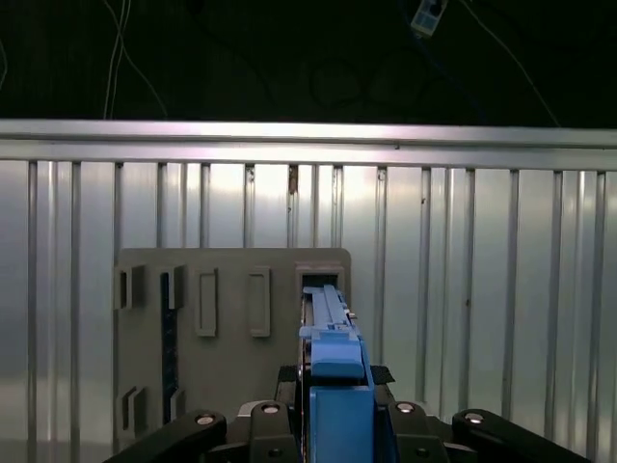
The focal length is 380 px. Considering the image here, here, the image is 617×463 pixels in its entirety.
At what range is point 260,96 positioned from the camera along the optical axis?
1156 millimetres

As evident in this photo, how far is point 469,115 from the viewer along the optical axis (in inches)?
45.19

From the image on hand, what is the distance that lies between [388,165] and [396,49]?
0.96 m

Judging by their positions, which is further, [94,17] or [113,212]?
[94,17]

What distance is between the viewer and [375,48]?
1.14 meters

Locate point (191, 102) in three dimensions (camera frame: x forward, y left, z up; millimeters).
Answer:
(1162, 350, 406)

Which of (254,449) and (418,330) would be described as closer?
(254,449)

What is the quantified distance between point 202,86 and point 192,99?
52mm

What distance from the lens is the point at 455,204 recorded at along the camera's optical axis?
346 mm

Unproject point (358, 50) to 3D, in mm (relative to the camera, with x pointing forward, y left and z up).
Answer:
(1145, -156, 557)

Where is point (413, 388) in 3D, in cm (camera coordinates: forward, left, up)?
(34.9, -9.8, -14.0)

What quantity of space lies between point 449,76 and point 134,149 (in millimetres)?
1070

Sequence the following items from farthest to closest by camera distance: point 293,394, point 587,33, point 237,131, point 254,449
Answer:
point 587,33, point 237,131, point 293,394, point 254,449

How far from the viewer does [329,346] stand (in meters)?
0.14

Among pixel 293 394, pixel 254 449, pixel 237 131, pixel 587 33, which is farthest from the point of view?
pixel 587 33

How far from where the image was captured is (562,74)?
1.14 meters

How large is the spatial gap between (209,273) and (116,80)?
1.10 m

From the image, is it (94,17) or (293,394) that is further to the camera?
(94,17)

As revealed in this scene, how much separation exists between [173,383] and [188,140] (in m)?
0.22

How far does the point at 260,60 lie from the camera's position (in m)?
1.15

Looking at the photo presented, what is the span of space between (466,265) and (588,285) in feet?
0.37

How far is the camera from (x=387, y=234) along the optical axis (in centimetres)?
34.7

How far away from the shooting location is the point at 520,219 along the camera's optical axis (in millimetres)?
346
